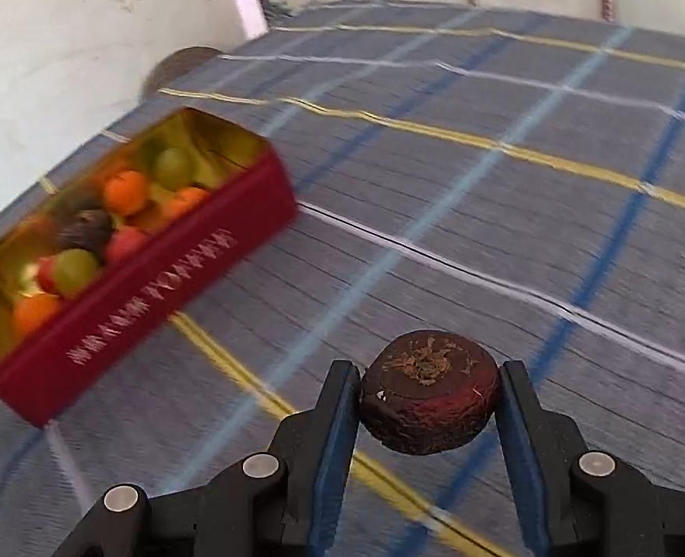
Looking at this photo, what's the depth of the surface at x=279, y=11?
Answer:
about 1641 millimeters
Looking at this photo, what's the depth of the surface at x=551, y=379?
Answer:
about 179 millimeters
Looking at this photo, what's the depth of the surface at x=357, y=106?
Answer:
about 402 millimeters
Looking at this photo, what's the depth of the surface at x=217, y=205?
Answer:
about 265 millimeters
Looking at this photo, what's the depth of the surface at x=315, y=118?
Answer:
about 405 millimeters
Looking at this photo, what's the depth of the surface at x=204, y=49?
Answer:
about 1663 millimeters
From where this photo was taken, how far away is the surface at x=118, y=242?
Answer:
about 300 millimeters
